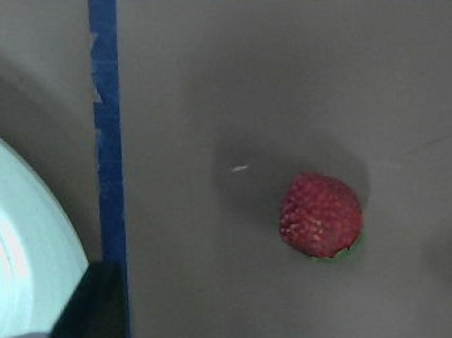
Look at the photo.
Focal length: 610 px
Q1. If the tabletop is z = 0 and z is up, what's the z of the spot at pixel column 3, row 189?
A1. about 0.016 m

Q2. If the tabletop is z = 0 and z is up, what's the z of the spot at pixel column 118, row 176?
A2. about 0.000 m

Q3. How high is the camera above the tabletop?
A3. about 0.224 m

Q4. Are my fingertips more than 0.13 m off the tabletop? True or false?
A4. false

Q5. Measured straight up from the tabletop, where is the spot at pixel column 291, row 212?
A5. about 0.022 m

